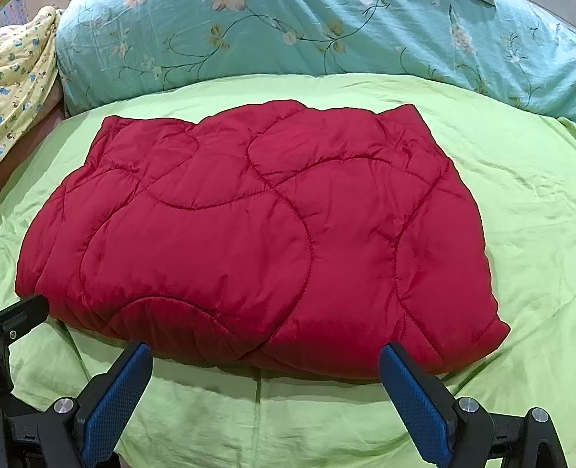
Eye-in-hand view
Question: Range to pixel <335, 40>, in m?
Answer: Somewhere near 0.538 m.

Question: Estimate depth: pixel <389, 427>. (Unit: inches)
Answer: I'd estimate 6.6 in.

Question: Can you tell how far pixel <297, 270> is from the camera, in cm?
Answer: It's roughly 19.1 cm from the lens.

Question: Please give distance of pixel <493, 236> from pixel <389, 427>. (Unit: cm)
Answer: ~23.6 cm

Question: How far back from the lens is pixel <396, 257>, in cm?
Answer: 20.2 cm, roughly.

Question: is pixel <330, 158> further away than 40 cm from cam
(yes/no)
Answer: no

